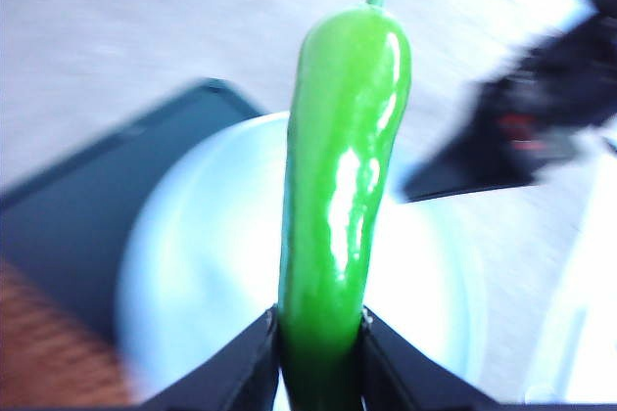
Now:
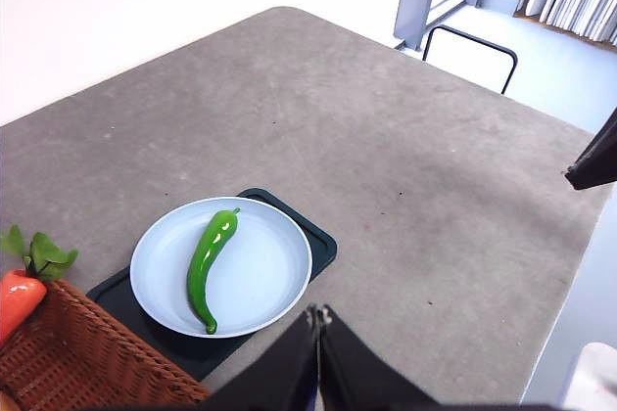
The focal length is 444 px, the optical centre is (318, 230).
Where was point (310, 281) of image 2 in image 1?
hidden
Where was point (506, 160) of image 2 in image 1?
hidden
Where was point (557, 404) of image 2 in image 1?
[572, 373]
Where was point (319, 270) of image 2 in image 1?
hidden
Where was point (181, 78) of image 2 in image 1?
out of view
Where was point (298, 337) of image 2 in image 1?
on the gripper
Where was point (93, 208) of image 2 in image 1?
out of view
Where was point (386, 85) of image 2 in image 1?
out of view
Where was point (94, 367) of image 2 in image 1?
out of view
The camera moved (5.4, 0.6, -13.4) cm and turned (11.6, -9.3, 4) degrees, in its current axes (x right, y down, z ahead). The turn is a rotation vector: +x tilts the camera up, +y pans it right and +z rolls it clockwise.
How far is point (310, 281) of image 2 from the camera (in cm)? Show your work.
Same point in image 1: hidden, so can't triangulate
Depth by eye ≈ 53.4 cm
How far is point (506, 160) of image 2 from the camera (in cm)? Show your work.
Same point in image 1: hidden, so can't triangulate
Depth by eye ≈ 72.7 cm
